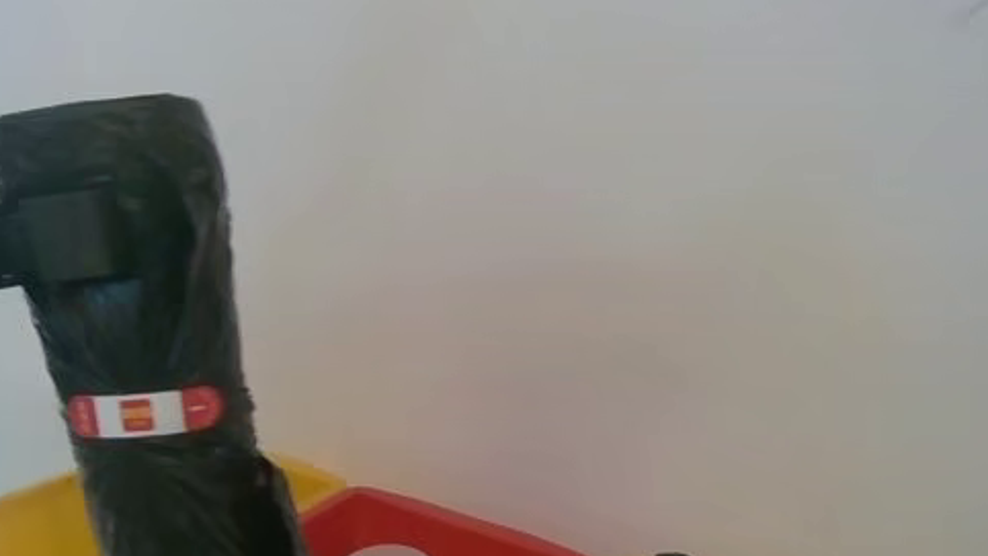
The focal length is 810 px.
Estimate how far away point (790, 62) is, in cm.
39.7
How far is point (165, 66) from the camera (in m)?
0.655
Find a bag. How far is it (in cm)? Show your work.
Position in the image: (148, 425)
Endpoints: (71, 429), (243, 381)
Size in pixels = sqrt((243 - 71)**2 + (429 - 381)**2) = 179 px
True size ~ 4.3 cm
Depth = focal length * true size / size in pixels = 810 * 4.3 / 179 = 19.5 cm
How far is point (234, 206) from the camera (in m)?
0.648
